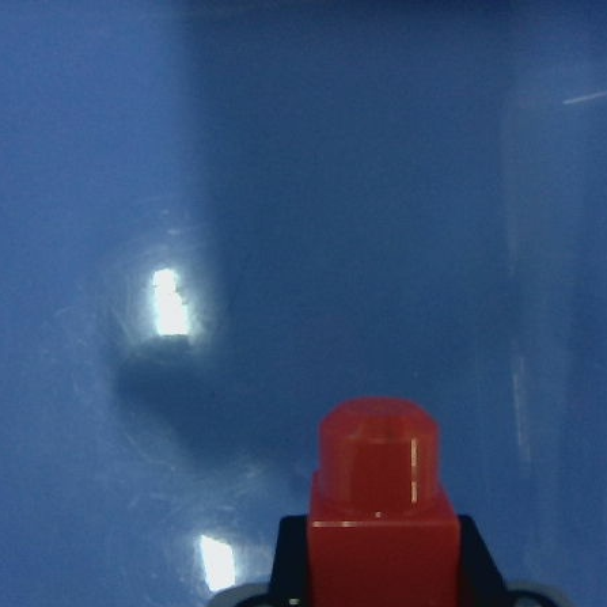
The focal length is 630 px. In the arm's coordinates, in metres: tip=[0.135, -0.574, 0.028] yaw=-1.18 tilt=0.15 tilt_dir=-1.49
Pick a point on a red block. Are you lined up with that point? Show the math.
Red block: pixel (380, 543)
Where the gripper would land: (352, 499)
Gap right in the picture ≈ -0.005 m, ignoring height (the point only appears right of the landing spot because of the viewpoint)
Gap up in the picture ≈ 0.017 m, ignoring height (the point only appears below the landing spot because of the viewpoint)
Picture right, in the arm's axes = (cos(yaw), sin(yaw)) = (cos(-1.18), sin(-1.18)) = (0.381, -0.925)
Picture up, in the arm's axes = (-sin(yaw), cos(yaw)) = (0.925, 0.381)
Move = gap right * picture right + gap up * picture up = -0.005 * (0.381, -0.925) + 0.017 * (0.925, 0.381) = (0.014, 0.011) m
New position = tip + move = (0.135, -0.574) + (0.014, 0.011) = (0.149, -0.563) m
Length of the move = sqrt(0.014^2 + 0.011^2) = 0.018 m
Lined up (within 0.02 m)? 0.018 < 0.02, so yes
